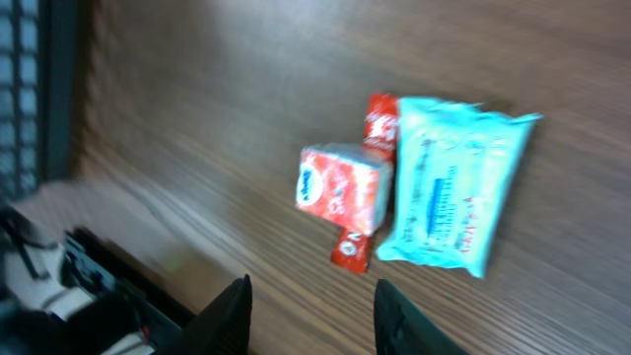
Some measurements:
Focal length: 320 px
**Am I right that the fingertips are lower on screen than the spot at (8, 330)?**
no

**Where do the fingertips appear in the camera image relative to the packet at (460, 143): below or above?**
below

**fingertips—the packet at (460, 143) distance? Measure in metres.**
0.163

